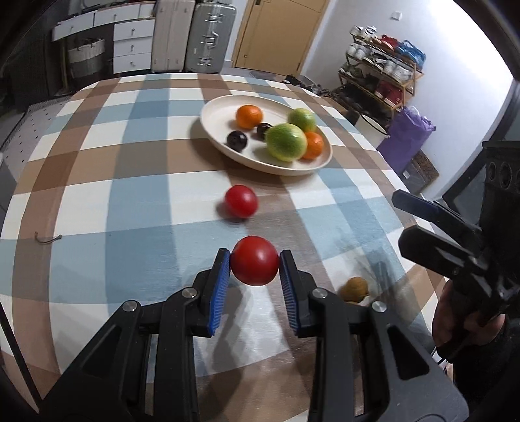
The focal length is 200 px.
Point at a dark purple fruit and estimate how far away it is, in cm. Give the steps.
Location: (237, 140)
Edges: (228, 135), (246, 145)
Size in the image = sqrt((246 - 228)^2 + (145 - 135)^2) = 21 px
Actual size ≈ 2.5 cm
Distance from the camera = focal length * actual size / size in the image = 200 * 2.5 / 21 = 23.8 cm
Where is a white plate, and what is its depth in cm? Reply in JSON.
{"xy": [217, 116], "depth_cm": 27.9}
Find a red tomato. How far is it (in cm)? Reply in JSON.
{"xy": [253, 261], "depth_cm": 11.0}
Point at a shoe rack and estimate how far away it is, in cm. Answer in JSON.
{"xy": [407, 88], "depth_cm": 98.5}
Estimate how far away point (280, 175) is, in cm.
22.7
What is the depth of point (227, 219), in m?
0.19
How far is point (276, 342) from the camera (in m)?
0.13
